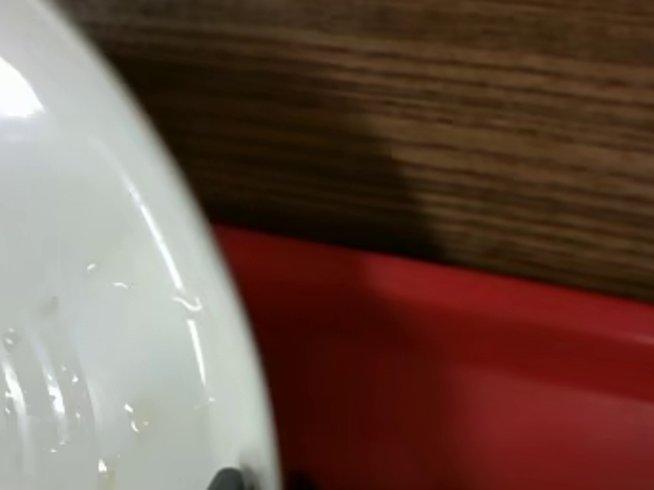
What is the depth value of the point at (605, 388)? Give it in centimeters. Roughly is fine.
10 cm

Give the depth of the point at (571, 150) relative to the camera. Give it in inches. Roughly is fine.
4 in

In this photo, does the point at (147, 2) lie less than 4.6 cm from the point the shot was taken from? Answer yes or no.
no

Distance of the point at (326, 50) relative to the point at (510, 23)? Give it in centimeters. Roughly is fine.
3 cm

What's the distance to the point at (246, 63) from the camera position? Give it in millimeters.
108 mm

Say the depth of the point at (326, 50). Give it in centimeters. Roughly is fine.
11 cm

